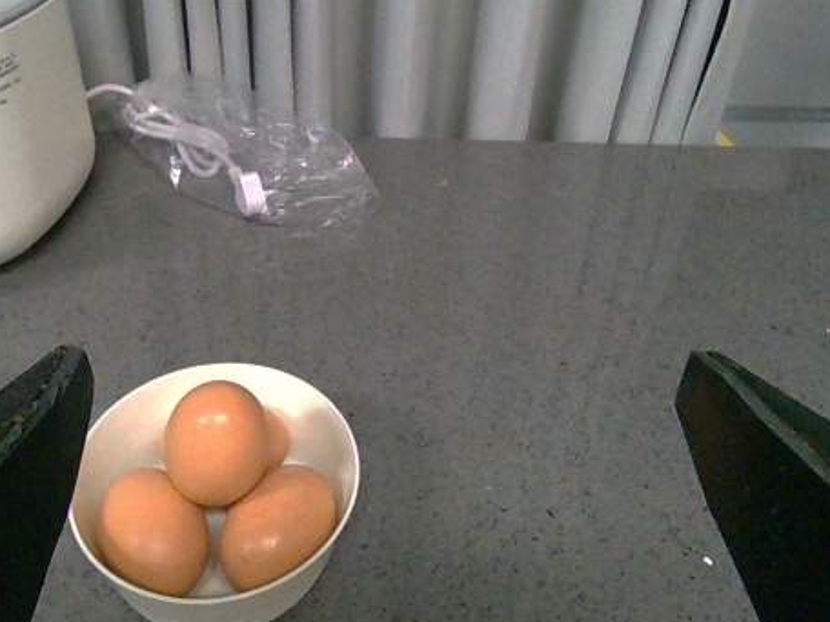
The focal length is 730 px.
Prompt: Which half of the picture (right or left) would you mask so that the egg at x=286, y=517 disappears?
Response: left

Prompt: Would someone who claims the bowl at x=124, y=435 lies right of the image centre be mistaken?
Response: yes

